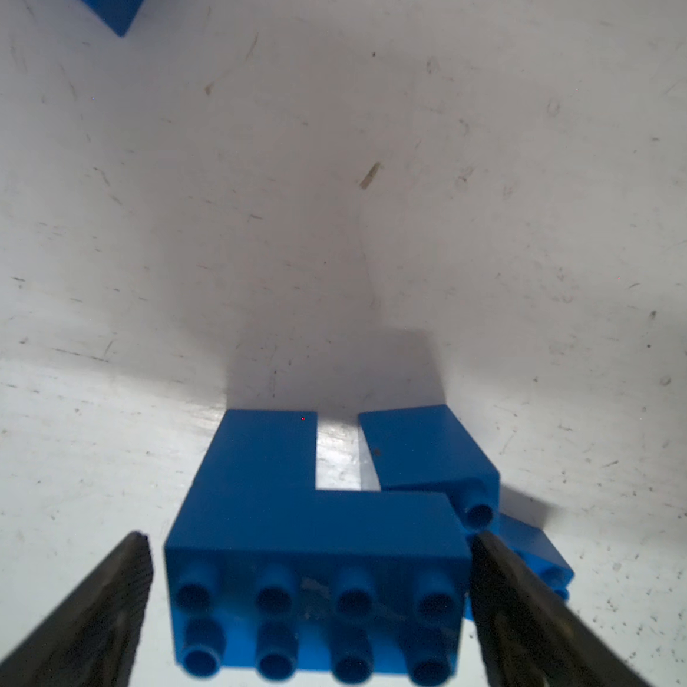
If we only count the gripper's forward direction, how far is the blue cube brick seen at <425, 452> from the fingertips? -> approximately 2.3 cm
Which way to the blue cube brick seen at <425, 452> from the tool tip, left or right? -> right
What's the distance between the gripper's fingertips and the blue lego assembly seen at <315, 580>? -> approximately 1.6 cm
